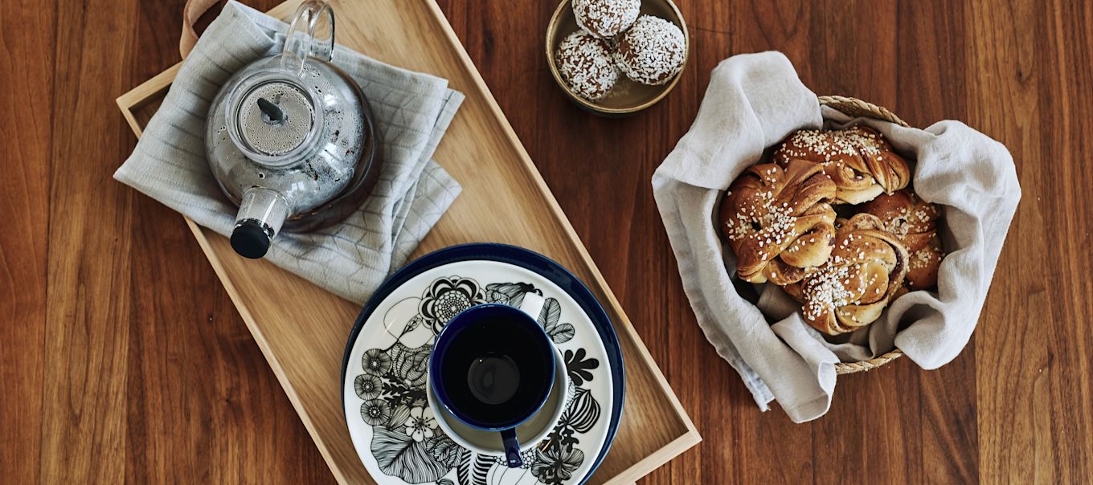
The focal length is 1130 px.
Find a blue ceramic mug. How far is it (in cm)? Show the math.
Location: (494, 369)
Opposite edges: (498, 306), (509, 466)
Size in pixels = √((509 - 498)² + (466 - 306)²) = 160 px
Physical size ≈ 10.5 cm
Distance = focal length × physical size / size in pixels = 1130 × 10.5 / 160 = 74.2 cm
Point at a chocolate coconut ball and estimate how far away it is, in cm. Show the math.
Location: (586, 66)
Opposite edges: (567, 36), (604, 95)
Size in pixels = √((604 - 567)² + (95 - 36)²) = 70 px
Physical size ≈ 5.2 cm
Distance = focal length × physical size / size in pixels = 1130 × 5.2 / 70 = 83.9 cm
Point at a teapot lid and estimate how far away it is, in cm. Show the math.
Location: (273, 118)
Opposite edges: (248, 78), (298, 157)
Size in pixels = √((298 - 248)² + (157 - 78)²) = 93 px
Physical size ≈ 5.9 cm
Distance = focal length × physical size / size in pixels = 1130 × 5.9 / 93 = 71.7 cm
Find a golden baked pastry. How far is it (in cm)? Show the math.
Location: (849, 160)
Opposite edges: (783, 142), (910, 179)
Size in pixels = √((910 - 783)² + (179 - 142)²) = 132 px
Physical size ≈ 9.5 cm
Distance = focal length × physical size / size in pixels = 1130 × 9.5 / 132 = 81.3 cm
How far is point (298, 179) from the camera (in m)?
0.73
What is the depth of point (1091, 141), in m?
0.90
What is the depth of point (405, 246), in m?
0.82
